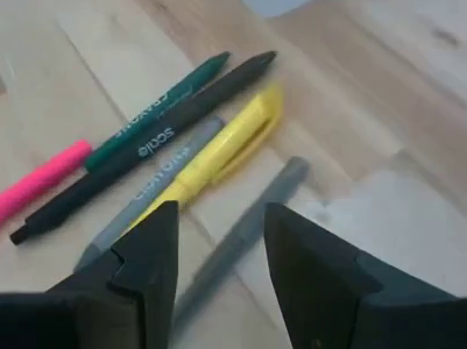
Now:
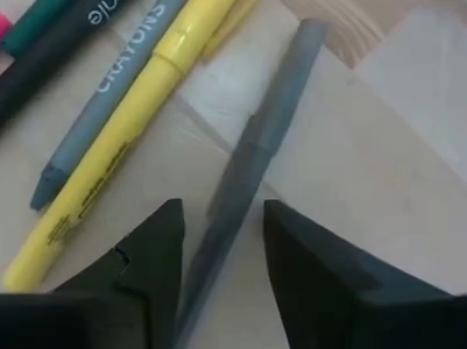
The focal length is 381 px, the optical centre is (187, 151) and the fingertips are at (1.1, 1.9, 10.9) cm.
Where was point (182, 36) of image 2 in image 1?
[195, 169]
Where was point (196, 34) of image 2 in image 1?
[205, 168]
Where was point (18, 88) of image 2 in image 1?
[86, 190]
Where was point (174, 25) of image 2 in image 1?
[192, 161]
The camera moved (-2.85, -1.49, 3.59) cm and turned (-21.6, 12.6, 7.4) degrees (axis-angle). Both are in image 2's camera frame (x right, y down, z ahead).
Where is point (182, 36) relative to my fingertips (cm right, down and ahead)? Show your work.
Match in image 1: (195, 169)
Lens distortion: small
With the camera's turn undone = (195, 169) rotated by (21.6, -12.6, -7.4) degrees = (100, 24)
Shift in x = 100 - 182 = -82 px
Pixels from centre = 100 - 187 = -87 px
Depth = (focal length × move right - pixels from centre × move ahead) / shift = (381 × (-2.85) - (-87) × 3.59) / (-82) = (-1085.85 - (-312.33)) / (-82) = -773.52 / (-82) = 9.4 cm
Right of the camera = (x - centre x) × depth / focal length = (182 - 187) × 9.4 / 381 = -0.1 cm
Down from the camera = (y - centre y) × depth / focal length = (36 - 151) × 9.4 / 381 = -2.8 cm
From the fingertips = (right, down, depth) - fingertips = (-0.1, -2.8, 9.4) - (1.1, 1.9, 10.9) = (-1.2, -4.7, -1.5) cm
Is that point where the fingertips would close? no
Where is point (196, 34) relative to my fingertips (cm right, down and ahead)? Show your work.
Match in image 1: (205, 168)
Lens distortion: small
With the camera's turn undone = (205, 168) rotated by (21.6, -12.6, -7.4) degrees = (111, 22)
Shift in x = 111 - 196 = -85 px
Pixels from centre = 111 - 187 = -76 px
Depth = (focal length × move right - pixels from centre × move ahead) / shift = (381 × (-2.85) - (-76) × 3.59) / (-85) = (-1085.85 - (-272.84)) / (-85) = -813.01 / (-85) = 9.6 cm
Right of the camera = (x - centre x) × depth / focal length = (196 - 187) × 9.6 / 381 = 0.2 cm
Down from the camera = (y - centre y) × depth / focal length = (34 - 151) × 9.6 / 381 = -2.9 cm
From the fingertips = (right, down, depth) - fingertips = (0.2, -2.9, 9.6) - (1.1, 1.9, 10.9) = (-0.9, -4.8, -1.3) cm
Is that point where the fingertips would close? no
